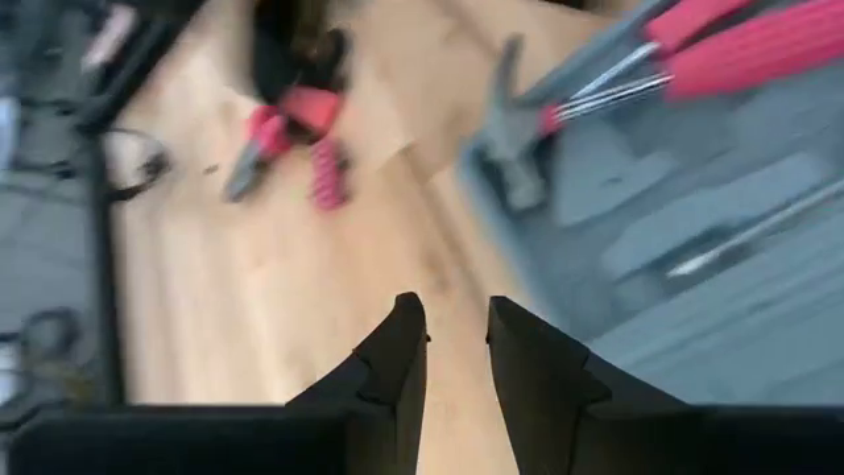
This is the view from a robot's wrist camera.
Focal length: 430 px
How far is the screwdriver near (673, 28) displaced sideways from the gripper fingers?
Approximately 0.098 m to the right.

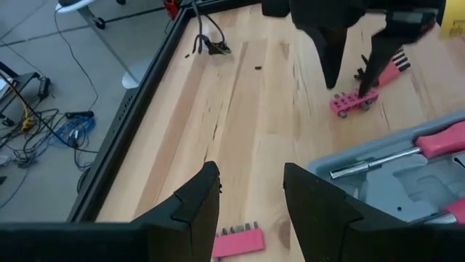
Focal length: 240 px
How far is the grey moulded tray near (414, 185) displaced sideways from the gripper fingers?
Approximately 0.141 m to the right.

